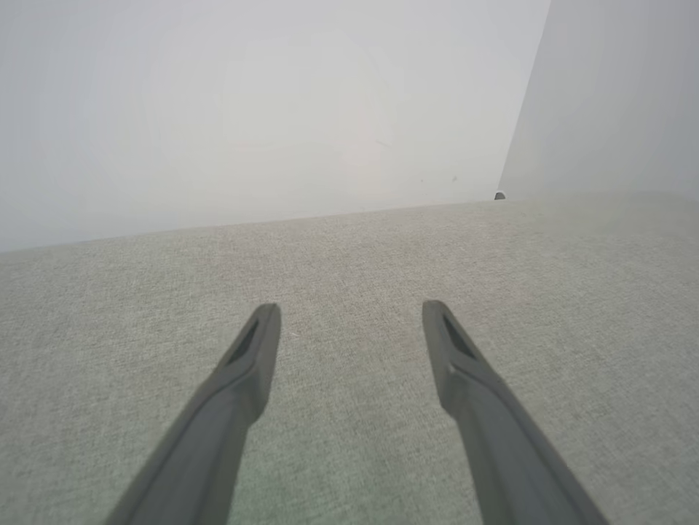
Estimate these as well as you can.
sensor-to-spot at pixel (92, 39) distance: 14 inches
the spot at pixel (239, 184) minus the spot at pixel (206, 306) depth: 11 inches
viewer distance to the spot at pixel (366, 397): 7 inches
